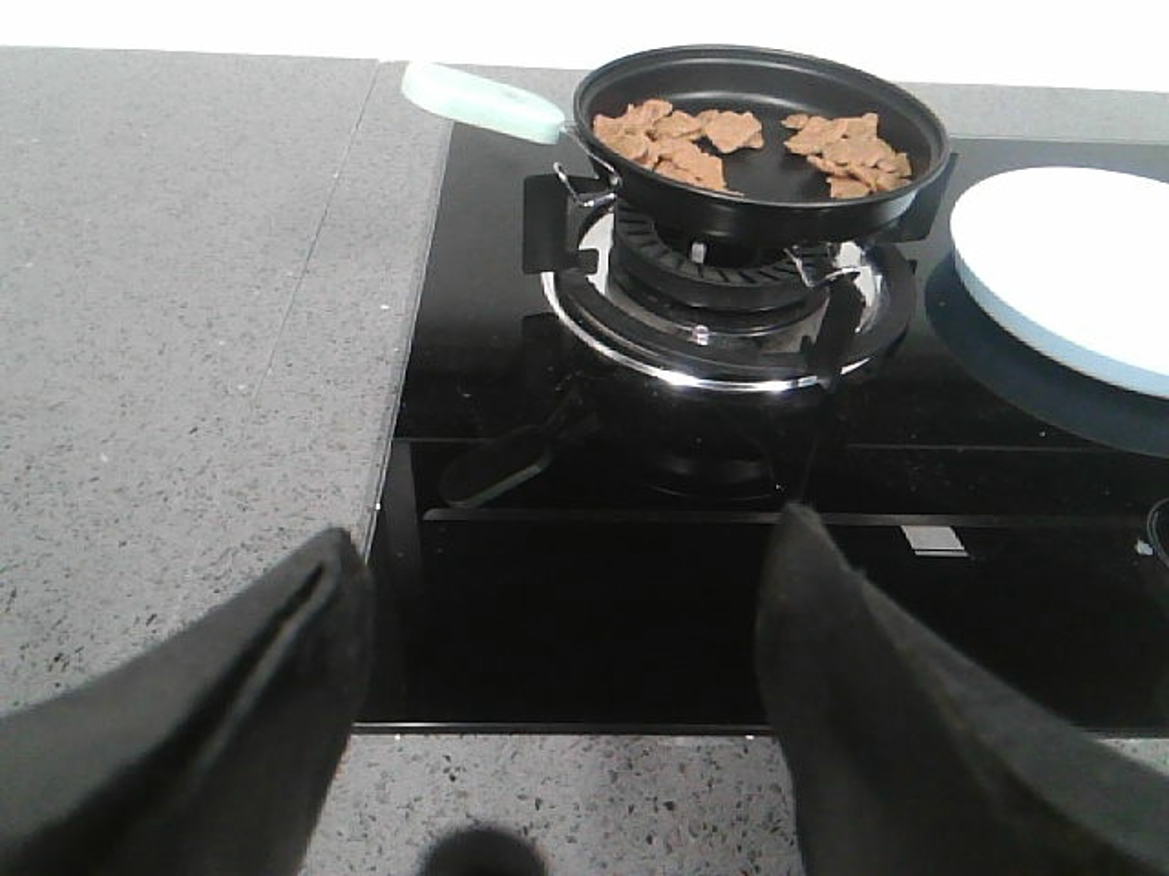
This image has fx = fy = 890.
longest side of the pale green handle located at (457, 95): 0.062 m
